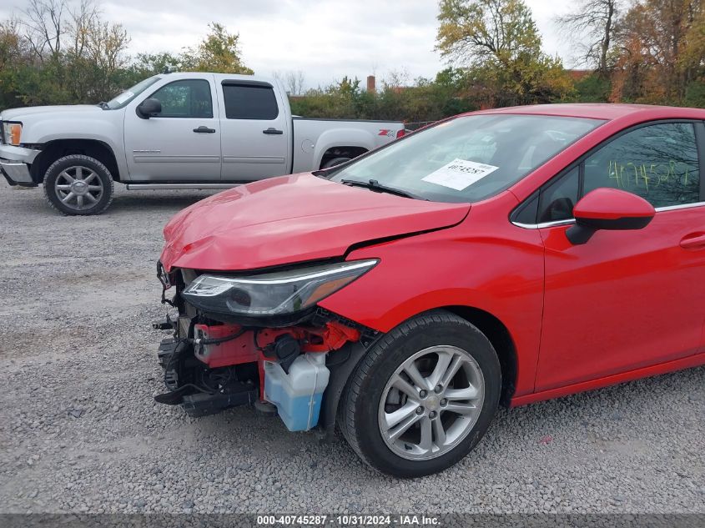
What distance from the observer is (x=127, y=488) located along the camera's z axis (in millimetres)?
2535

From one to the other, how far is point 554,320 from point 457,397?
1.83 ft

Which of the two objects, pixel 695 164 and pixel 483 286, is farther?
pixel 695 164

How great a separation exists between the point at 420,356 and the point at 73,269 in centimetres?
435

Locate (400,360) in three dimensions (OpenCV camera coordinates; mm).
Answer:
(192, 390, 2430)

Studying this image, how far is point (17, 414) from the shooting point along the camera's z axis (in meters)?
3.07

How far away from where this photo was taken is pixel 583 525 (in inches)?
94.3

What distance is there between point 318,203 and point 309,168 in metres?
6.76

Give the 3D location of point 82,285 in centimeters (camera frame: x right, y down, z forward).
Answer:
(-232, 19, 518)

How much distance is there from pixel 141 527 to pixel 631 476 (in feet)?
6.90

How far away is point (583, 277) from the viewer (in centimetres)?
269

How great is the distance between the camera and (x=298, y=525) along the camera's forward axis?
235 centimetres

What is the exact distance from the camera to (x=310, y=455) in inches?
111

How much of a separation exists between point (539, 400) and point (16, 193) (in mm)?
10350

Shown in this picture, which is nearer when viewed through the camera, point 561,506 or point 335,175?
point 561,506

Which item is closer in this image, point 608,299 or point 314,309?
point 314,309

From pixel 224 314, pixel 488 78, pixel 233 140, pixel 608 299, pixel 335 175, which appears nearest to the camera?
pixel 224 314

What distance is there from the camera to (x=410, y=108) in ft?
79.0

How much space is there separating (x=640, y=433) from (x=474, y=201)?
60.5 inches

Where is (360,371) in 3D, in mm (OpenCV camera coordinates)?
(30, 430, 2408)

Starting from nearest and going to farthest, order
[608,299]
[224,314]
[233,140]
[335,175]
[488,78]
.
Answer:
[224,314], [608,299], [335,175], [233,140], [488,78]

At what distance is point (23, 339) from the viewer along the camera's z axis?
4.02 metres

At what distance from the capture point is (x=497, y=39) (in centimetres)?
3341
